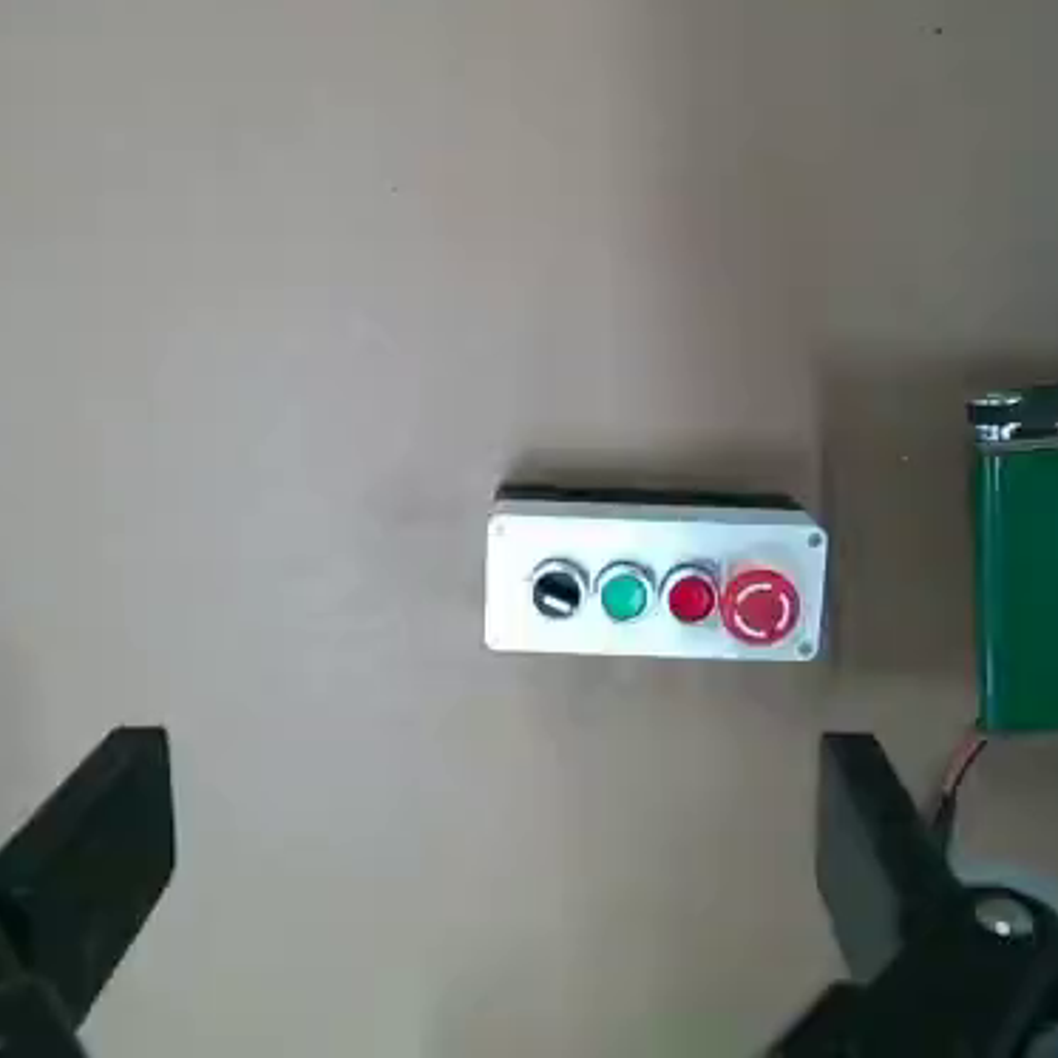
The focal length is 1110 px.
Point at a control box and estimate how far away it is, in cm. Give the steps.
Location: (656, 580)
Edge pixels: (486, 565), (823, 579)
Size in pixels = √((823 − 486)² + (579 − 565)²) = 337 px
Actual size ≈ 17.0 cm
Depth = focal length × actual size ÷ size in pixels = 1110 × 17.0 ÷ 337 = 56.0 cm
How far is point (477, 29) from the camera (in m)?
0.577
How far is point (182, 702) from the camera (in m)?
0.629
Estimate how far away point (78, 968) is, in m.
0.117
